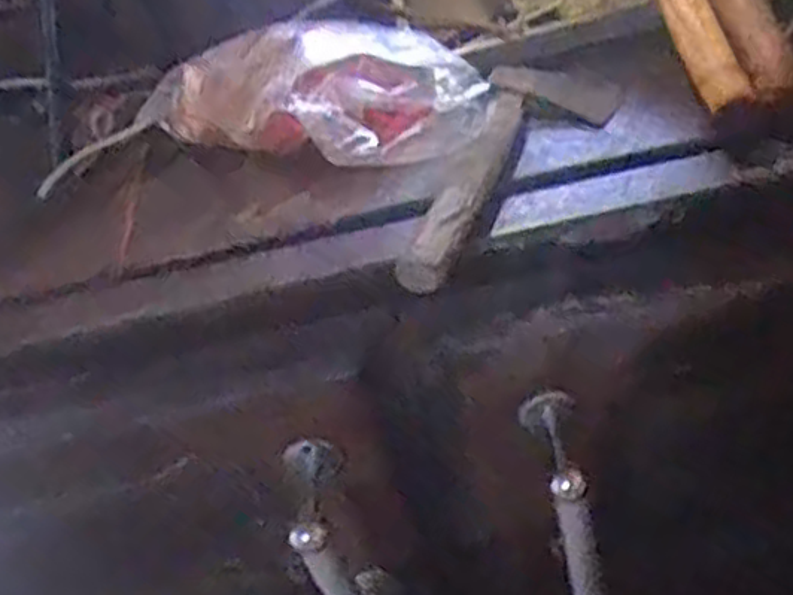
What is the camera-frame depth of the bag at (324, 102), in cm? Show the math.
Edge pixels: (177, 69), (485, 113)
Physical span parallel to the image plane: about 22.7 cm
Span in pixels = sqrt((485 - 177)^2 + (113 - 69)^2) = 311 px
Focal length: about 950 px
Depth = focal length * physical span / span in pixels = 950 * 22.7 / 311 = 69.3 cm
